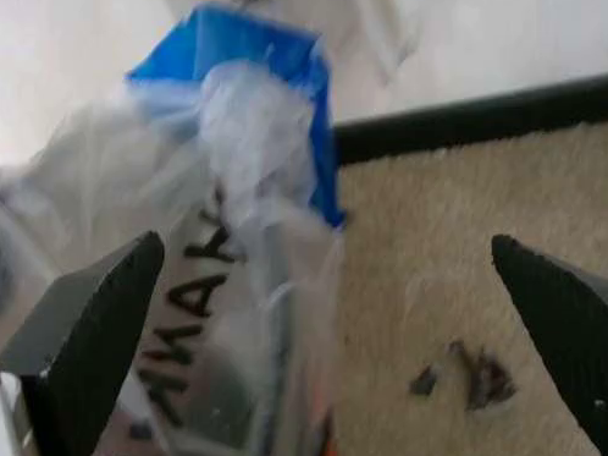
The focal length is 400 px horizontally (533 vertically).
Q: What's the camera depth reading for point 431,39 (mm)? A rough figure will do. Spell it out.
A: Four hundred twenty-two millimetres
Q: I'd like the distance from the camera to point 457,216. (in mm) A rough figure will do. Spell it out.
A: Four hundred sixty-three millimetres
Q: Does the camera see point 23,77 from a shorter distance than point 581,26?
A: No
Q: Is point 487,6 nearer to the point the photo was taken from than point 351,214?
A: Yes
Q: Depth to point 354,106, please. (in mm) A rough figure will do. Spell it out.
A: Four hundred seventy-nine millimetres
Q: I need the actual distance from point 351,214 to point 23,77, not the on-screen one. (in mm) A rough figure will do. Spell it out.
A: Four hundred thirty-three millimetres
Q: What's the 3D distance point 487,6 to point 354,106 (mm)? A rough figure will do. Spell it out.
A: One hundred fifty-four millimetres
